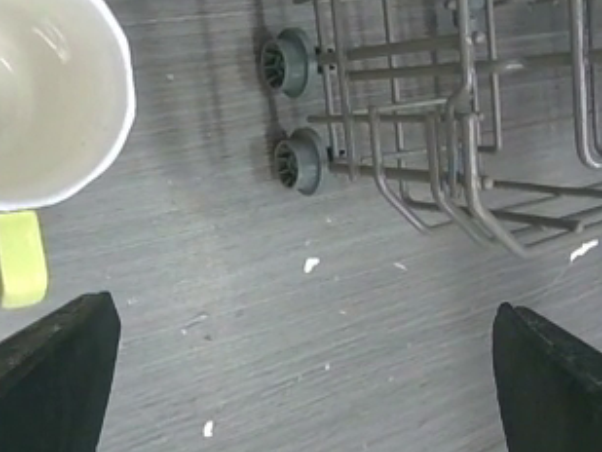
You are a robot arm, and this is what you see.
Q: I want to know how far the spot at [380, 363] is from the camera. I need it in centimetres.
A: 47.1 cm
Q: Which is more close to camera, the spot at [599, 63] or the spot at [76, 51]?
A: The spot at [76, 51]
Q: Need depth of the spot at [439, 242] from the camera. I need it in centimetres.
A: 48.6 cm
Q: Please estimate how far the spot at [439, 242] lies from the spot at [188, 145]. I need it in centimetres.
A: 18.1 cm
